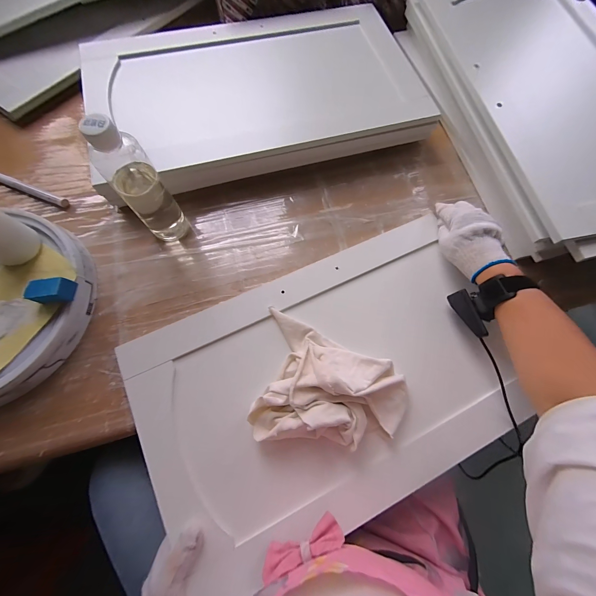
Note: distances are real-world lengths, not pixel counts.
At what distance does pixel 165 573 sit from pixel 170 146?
2.270 ft

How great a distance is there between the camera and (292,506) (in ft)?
1.084

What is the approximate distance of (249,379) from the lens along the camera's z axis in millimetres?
380

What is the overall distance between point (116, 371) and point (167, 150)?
0.459m

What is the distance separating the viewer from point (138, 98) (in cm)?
49.5

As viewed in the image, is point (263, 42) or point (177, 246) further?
point (263, 42)

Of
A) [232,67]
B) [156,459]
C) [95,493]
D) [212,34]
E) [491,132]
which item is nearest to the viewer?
[156,459]

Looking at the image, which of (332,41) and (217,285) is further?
(332,41)

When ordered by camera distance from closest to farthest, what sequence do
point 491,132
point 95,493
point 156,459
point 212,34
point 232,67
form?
point 156,459
point 95,493
point 491,132
point 212,34
point 232,67

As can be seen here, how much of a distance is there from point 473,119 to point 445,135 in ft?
0.268

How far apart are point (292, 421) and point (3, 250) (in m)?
0.455

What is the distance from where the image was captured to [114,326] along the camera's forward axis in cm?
39.5

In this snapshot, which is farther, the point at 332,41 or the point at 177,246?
the point at 332,41

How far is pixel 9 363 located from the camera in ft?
1.147

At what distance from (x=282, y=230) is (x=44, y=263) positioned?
1.188ft

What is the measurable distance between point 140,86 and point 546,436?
783 millimetres

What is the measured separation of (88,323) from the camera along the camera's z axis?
0.392 m

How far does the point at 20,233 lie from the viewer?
0.377m

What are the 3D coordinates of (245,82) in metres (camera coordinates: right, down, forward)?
(-0.120, -0.492, 0.602)

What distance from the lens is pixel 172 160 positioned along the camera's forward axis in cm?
57.9

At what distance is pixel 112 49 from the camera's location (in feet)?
1.574

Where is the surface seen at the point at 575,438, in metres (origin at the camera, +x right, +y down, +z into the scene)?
(0.229, 0.116, 0.218)

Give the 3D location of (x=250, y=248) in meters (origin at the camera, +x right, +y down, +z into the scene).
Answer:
(-0.079, -0.083, 0.444)
